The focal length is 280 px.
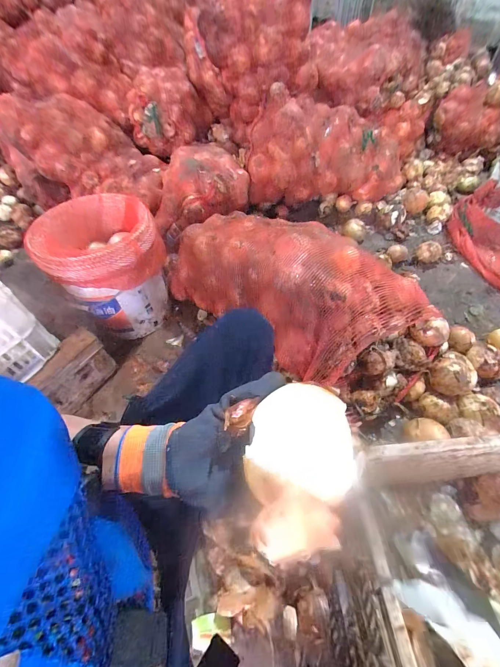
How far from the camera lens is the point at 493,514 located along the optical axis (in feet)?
1.846

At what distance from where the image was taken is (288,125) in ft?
3.592

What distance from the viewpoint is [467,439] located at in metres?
0.409

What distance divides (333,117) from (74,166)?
97.8 cm

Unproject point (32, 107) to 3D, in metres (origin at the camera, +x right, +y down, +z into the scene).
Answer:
(-0.750, -0.778, 0.981)

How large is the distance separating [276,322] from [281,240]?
199 millimetres

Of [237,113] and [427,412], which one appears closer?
[427,412]

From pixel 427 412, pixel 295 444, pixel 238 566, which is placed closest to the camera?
pixel 295 444

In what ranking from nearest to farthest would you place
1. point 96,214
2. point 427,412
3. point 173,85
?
point 427,412 < point 96,214 < point 173,85

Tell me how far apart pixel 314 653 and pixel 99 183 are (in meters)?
1.395

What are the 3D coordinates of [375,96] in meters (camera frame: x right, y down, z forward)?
(0.560, -1.053, 1.267)

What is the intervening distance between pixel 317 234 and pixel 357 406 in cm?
42.9

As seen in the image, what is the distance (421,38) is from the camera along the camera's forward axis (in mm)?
1666

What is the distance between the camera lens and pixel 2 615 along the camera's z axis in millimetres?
139

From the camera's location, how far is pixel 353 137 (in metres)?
1.142

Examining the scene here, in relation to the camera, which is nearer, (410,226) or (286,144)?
(286,144)

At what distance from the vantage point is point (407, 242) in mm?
1139

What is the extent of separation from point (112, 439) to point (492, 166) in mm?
1977

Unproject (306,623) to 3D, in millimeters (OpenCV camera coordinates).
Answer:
(98, 502, 492)

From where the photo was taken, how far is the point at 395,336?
28.45 inches

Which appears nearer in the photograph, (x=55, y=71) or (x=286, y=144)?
(x=286, y=144)

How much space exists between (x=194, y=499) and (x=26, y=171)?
1.431 meters

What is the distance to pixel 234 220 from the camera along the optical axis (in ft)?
2.758
